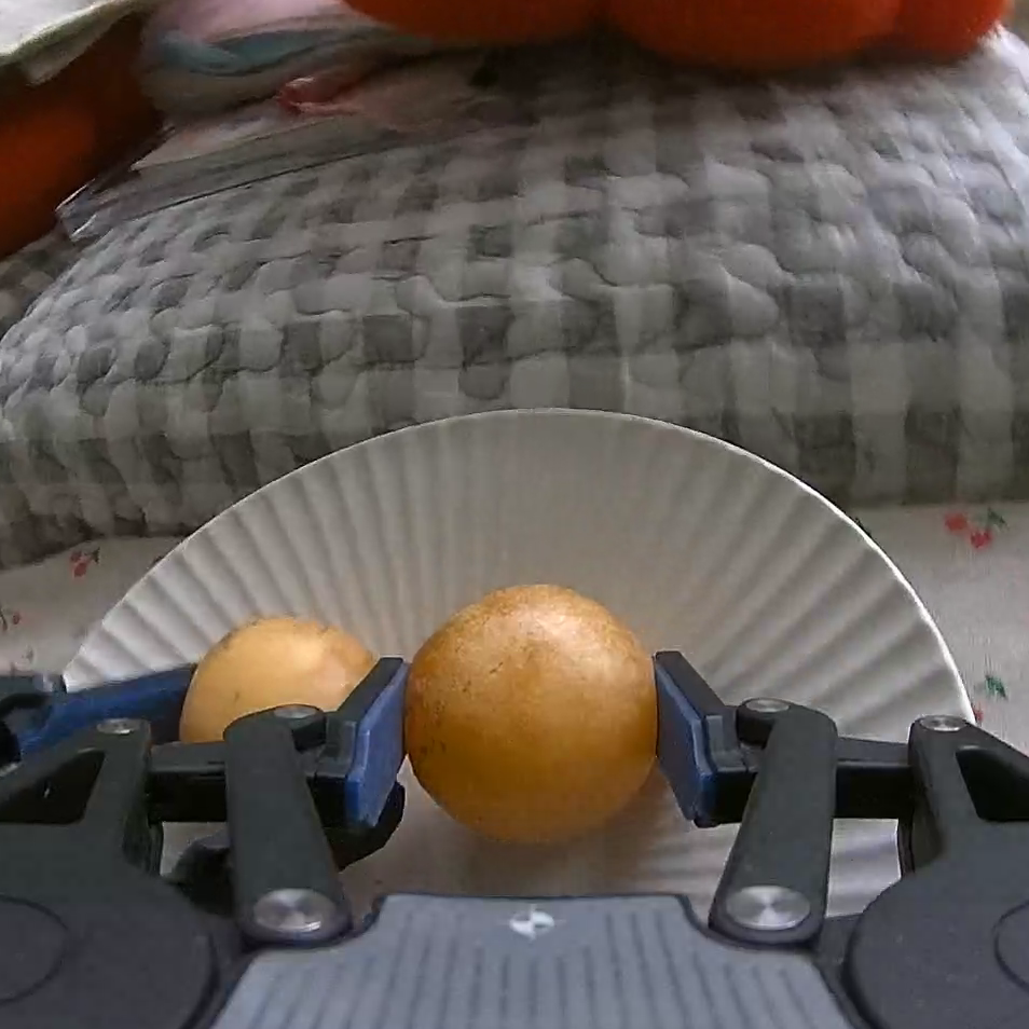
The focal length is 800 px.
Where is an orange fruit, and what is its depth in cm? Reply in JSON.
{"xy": [532, 693], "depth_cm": 12.5}
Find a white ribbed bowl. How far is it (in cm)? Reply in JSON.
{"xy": [699, 542], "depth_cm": 17.5}
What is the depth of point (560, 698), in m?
0.124
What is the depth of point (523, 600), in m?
0.139
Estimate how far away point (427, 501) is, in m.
0.207
